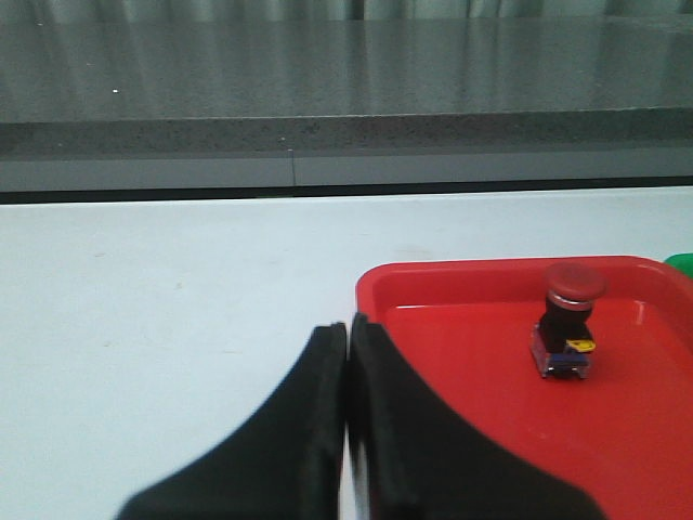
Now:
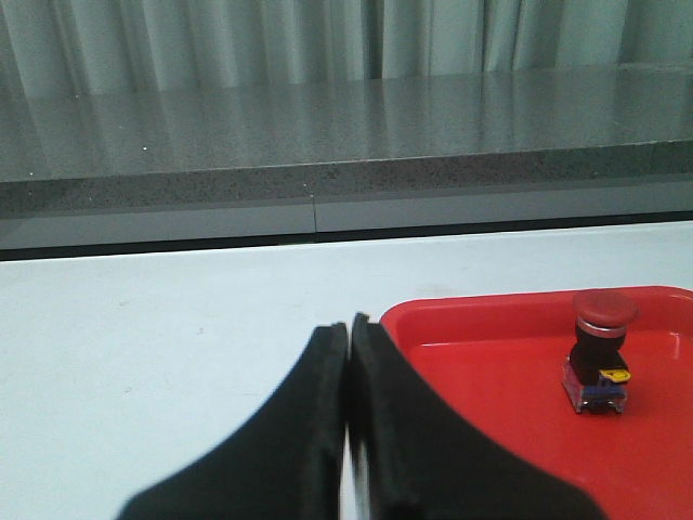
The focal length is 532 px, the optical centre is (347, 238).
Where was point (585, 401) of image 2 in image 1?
[550, 367]
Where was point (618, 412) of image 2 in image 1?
[581, 378]
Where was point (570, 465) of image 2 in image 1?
[532, 428]
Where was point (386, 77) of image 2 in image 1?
[368, 18]
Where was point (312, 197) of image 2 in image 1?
[291, 151]
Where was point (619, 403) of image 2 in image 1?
[583, 370]
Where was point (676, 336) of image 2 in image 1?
[640, 304]
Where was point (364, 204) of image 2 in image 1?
[344, 159]
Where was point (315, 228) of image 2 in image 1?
[293, 182]
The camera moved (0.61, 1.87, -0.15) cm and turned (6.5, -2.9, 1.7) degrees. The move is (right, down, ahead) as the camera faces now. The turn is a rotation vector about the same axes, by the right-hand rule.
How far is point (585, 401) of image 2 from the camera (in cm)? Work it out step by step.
Match in image 1: (550, 367)
Lens distortion: small
Without the rotation = (550, 367) rotated by (-6.5, 2.9, -1.7) degrees = (594, 430)
Parallax in y = 430 − 401 = 29 px
Pixels from centre = 430 − 238 = 192 px
Depth = (focal length × move down − pixels from centre × move ahead) ÷ parallax = (532 × 1.87 − 192 × (-0.15)) ÷ 29 = (994.84 − (-28.8)) ÷ 29 = 1023.64 ÷ 29 = 35.3 cm
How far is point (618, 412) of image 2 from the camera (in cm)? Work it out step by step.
Match in image 1: (581, 378)
Lens distortion: small
Without the rotation = (581, 378) rotated by (-6.5, 2.9, -1.7) degrees = (629, 441)
Parallax in y = 441 − 412 = 29 px
Pixels from centre = 441 − 238 = 203 px
Depth = (focal length × move down − pixels from centre × move ahead) ÷ parallax = (532 × 1.87 − 203 × (-0.15)) ÷ 29 = (994.84 − (-30.45)) ÷ 29 = 1025.29 ÷ 29 = 35.4 cm
